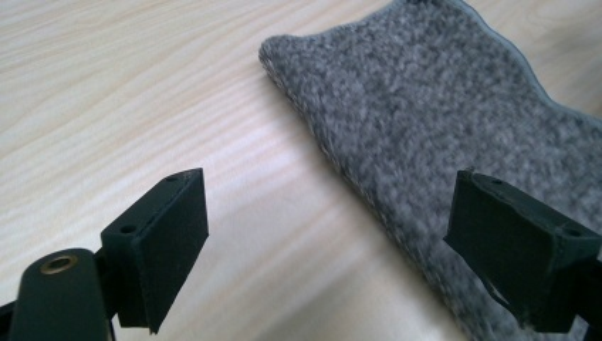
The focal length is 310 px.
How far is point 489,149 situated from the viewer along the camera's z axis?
0.537 ft

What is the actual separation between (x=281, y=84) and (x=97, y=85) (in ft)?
0.357

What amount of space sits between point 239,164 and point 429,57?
0.134 meters

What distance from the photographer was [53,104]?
0.561 ft

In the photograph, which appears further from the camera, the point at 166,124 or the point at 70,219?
the point at 166,124

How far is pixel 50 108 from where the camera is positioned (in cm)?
16.9

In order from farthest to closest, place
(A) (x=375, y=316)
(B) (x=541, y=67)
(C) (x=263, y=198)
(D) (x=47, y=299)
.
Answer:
(B) (x=541, y=67), (C) (x=263, y=198), (A) (x=375, y=316), (D) (x=47, y=299)

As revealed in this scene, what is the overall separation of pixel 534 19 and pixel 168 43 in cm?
27.0

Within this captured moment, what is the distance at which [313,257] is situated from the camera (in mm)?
139

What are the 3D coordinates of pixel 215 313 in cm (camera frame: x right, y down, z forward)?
(-3.5, 5.9, 12.6)

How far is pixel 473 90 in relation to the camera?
181mm

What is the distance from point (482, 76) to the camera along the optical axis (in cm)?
18.5

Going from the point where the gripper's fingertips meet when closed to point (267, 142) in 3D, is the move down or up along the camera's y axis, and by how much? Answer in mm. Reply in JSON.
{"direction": "up", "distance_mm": 21}

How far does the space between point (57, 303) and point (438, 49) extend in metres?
0.215

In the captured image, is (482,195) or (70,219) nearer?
(482,195)

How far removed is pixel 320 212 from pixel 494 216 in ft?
0.270

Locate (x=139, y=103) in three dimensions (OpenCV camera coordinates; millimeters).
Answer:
(-91, -38, 175)

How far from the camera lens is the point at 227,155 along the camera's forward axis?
162 mm

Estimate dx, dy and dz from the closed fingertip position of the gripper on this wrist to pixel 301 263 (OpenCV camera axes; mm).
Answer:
(-10, 35, 25)

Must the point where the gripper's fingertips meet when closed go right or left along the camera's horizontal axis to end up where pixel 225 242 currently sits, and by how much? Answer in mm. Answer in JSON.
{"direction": "left", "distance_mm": 45}

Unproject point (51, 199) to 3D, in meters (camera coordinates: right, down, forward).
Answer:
(-0.118, 0.014, 0.145)

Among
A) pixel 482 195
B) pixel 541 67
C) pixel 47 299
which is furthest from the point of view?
pixel 541 67

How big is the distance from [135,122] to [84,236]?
0.064 m

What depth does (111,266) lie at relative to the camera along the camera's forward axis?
65 mm

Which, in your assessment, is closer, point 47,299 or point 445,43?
point 47,299

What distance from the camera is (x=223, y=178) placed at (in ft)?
0.511

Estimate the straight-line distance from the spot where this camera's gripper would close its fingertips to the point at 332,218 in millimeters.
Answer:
40
